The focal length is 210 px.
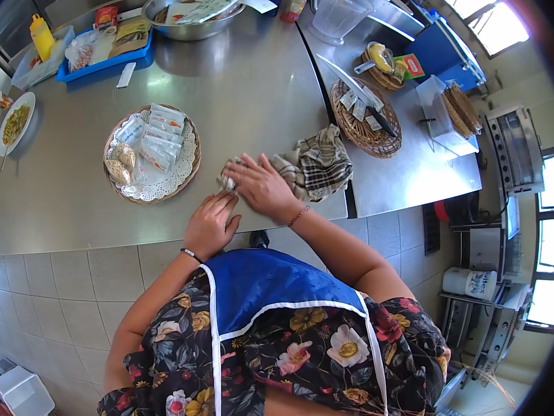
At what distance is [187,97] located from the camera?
1.44 metres

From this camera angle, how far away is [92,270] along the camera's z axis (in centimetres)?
97.6

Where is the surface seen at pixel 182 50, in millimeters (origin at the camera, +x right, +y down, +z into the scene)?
(-278, -501, 488)

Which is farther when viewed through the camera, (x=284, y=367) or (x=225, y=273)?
(x=225, y=273)

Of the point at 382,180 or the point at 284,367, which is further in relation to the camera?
the point at 382,180

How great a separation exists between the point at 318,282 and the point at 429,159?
766mm

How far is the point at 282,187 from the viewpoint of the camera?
1.362 ft

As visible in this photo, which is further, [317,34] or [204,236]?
[317,34]

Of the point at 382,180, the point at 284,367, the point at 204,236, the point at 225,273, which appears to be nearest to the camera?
the point at 284,367

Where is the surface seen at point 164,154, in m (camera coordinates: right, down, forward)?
(-0.215, -0.106, 0.364)

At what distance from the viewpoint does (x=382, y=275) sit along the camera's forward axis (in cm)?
31.9

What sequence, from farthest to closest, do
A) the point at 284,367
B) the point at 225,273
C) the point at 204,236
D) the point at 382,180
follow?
1. the point at 382,180
2. the point at 204,236
3. the point at 225,273
4. the point at 284,367

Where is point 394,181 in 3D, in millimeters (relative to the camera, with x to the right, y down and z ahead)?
(361, -80, 579)

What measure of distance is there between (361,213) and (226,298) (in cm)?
41.3

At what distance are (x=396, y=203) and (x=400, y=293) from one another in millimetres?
360

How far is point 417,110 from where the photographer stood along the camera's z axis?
71.0cm

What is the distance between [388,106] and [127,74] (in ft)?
2.49

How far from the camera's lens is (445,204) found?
1581 millimetres

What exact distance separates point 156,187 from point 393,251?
5.975ft

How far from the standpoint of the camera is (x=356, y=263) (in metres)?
0.34

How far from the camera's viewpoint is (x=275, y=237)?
130.6 cm

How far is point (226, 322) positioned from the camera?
0.685ft

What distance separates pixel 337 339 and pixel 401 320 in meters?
0.08
